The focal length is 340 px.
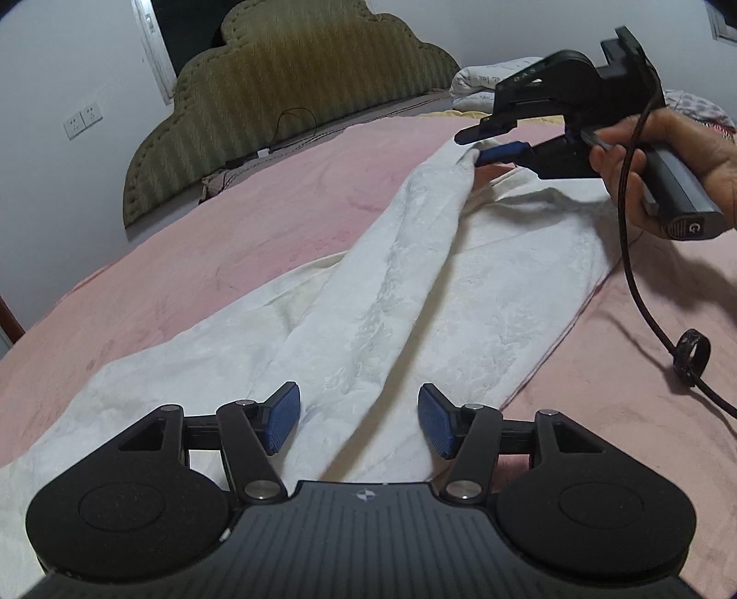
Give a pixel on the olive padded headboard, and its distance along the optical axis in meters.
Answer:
[286,92], 1.214 meters

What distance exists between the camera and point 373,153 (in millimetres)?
548

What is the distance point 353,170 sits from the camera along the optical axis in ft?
1.621

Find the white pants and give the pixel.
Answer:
(415,295)

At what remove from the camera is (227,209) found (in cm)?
54.1

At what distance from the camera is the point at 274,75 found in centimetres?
115.7

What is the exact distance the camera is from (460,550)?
0.145ft

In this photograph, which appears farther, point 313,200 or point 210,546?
point 313,200

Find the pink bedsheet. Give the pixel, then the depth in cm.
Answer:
(194, 258), 41.0 cm

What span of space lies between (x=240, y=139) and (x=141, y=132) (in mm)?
429

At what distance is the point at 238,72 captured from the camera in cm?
107.8

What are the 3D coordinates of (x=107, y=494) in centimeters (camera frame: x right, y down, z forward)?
(-5.2, 3.7, 4.7)

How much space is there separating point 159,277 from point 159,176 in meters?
0.972

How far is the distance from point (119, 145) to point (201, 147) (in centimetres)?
35.3

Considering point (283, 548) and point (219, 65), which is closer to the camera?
point (283, 548)

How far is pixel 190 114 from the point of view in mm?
1047

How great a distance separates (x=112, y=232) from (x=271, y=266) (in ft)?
3.957

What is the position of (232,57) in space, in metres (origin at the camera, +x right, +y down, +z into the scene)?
(-0.555, -1.038, 1.039)

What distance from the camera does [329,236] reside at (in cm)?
30.7

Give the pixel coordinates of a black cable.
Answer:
[634,290]

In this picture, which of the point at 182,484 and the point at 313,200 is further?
the point at 313,200
